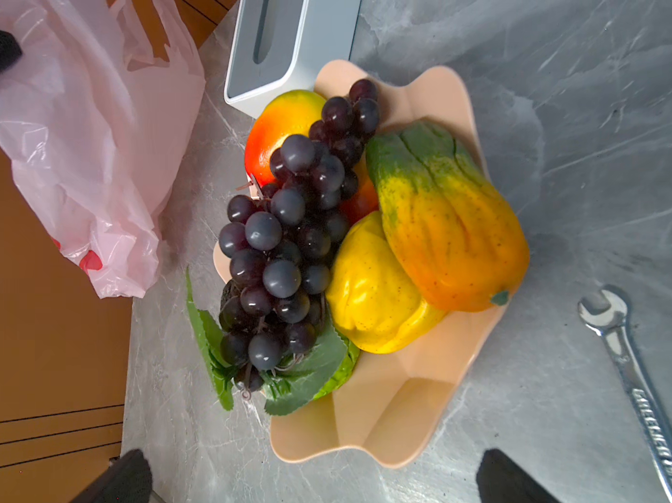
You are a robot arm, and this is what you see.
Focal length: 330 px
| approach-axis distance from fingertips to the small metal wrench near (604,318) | 7.8 cm |
